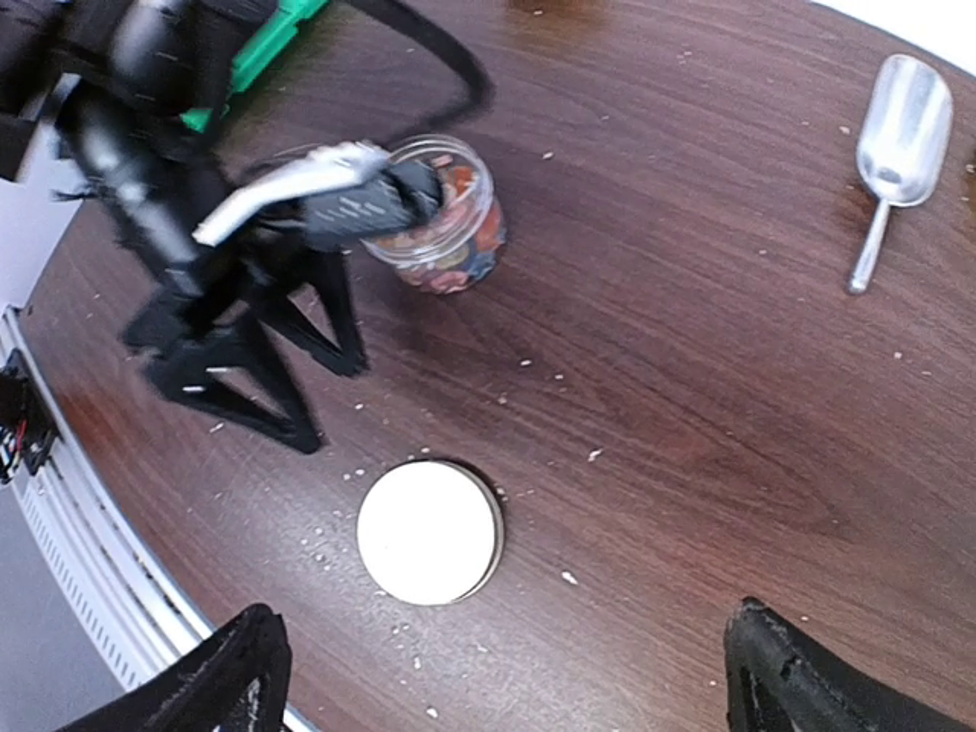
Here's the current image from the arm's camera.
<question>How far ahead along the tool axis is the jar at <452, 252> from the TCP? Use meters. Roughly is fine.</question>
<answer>0.22 m.</answer>
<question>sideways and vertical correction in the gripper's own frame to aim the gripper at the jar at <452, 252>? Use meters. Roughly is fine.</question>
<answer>0.03 m left / 0.03 m up.</answer>
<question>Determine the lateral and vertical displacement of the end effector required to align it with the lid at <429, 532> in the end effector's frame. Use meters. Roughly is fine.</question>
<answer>0.04 m left / 0.11 m down.</answer>
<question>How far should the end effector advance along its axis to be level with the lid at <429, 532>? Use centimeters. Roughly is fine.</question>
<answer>15 cm.</answer>
